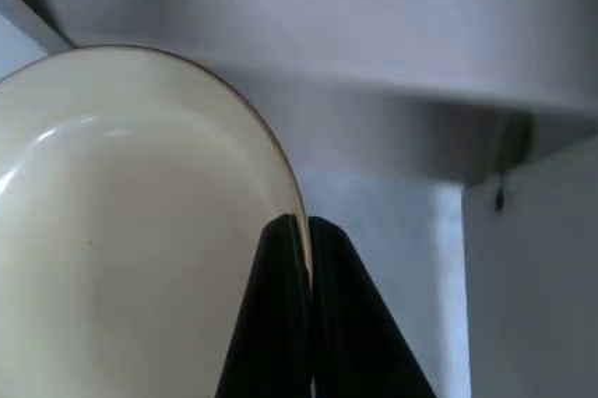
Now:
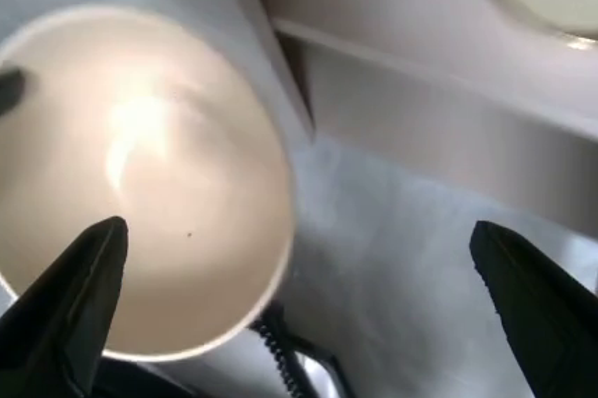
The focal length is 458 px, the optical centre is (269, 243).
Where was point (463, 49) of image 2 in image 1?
[255, 32]
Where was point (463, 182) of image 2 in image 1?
[322, 162]
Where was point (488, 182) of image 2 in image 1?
[344, 156]
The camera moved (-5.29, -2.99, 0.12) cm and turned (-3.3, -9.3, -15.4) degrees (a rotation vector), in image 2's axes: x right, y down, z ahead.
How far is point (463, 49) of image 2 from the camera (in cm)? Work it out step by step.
Same point in image 1: (255, 32)
Lens distortion: small
Corrected for the turn = (255, 32) rotated by (3.3, 9.3, 15.4) degrees = (393, 9)
Disparity in x = 393 - 463 = -70 px
Pixels from centre = 393 - 269 = 124 px
Depth = (focal length * move right - pixels from centre * move ahead) / disparity = (458 * (-5.29) - 124 * 0.12) / (-70) = (-2422.82 - 14.88) / (-70) = -2437.7 / (-70) = 34.8 cm
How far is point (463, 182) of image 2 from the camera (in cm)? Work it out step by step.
Same point in image 1: (322, 162)
Lens distortion: small
Corrected for the turn = (322, 162) rotated by (3.3, 9.3, 15.4) degrees = (424, 159)
Disparity in x = 424 - 463 = -39 px
Pixels from centre = 424 - 269 = 155 px
Depth = (focal length * move right - pixels from centre * move ahead) / disparity = (458 * (-5.29) - 155 * 0.12) / (-39) = (-2422.82 - 18.6) / (-39) = -2441.42 / (-39) = 62.6 cm
